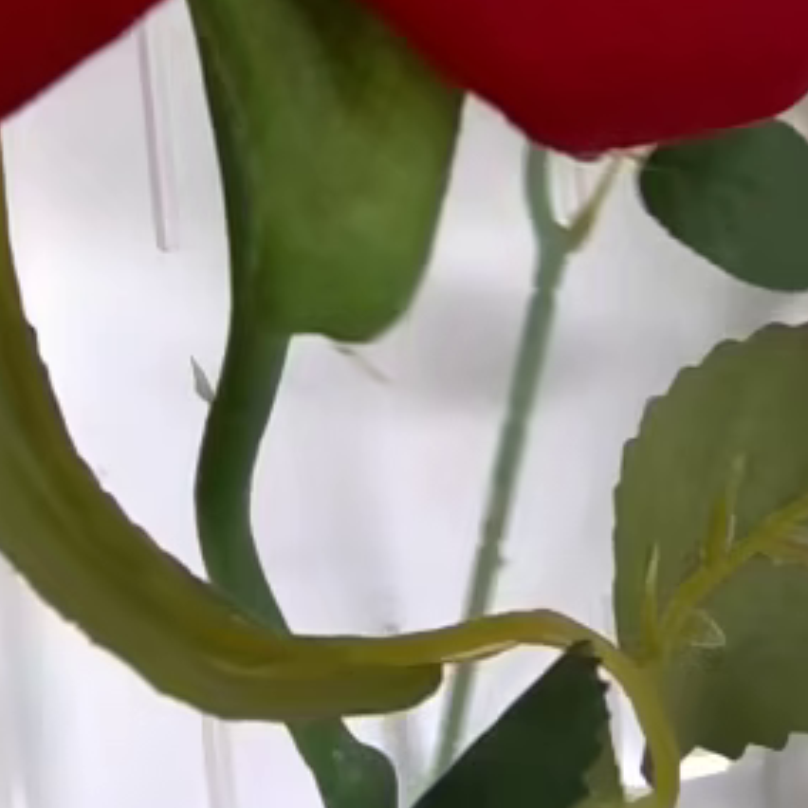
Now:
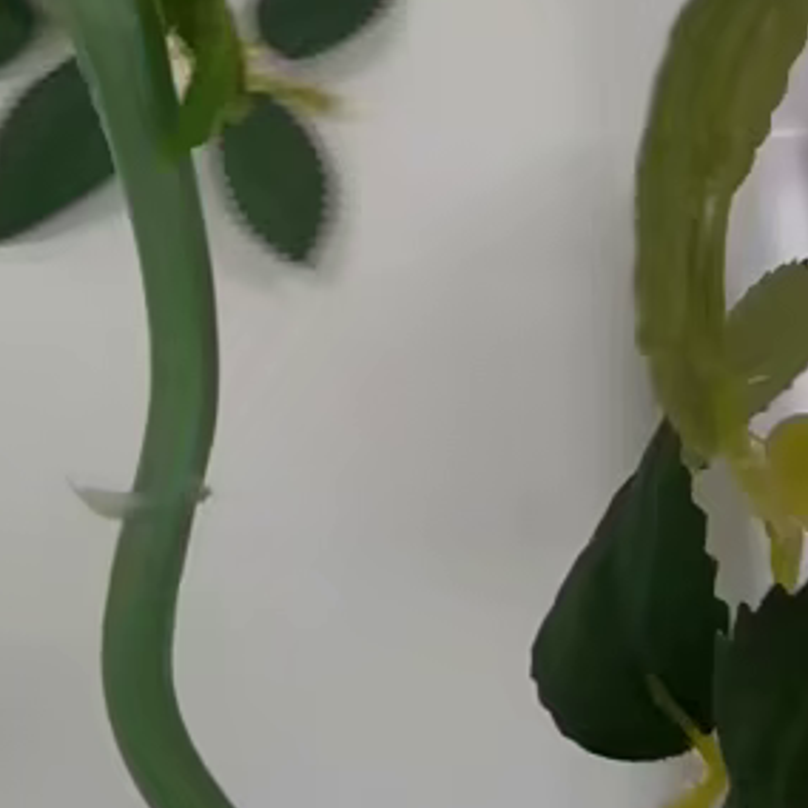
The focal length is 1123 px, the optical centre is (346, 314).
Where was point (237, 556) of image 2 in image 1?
out of view
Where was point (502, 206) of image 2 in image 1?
out of view
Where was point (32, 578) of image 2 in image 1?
out of view
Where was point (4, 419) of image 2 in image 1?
out of view
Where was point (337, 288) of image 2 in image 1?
out of view
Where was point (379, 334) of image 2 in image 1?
out of view
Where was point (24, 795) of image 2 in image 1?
out of view
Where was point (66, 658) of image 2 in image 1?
out of view
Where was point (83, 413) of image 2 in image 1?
out of view
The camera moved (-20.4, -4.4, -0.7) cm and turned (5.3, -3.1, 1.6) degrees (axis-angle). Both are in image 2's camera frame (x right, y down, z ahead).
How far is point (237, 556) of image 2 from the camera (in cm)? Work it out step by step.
Match in image 1: out of view, so can't triangulate
Depth by eye ≈ 27.9 cm
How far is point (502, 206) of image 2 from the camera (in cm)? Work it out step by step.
Match in image 1: out of view, so can't triangulate
Depth by eye ≈ 28.9 cm
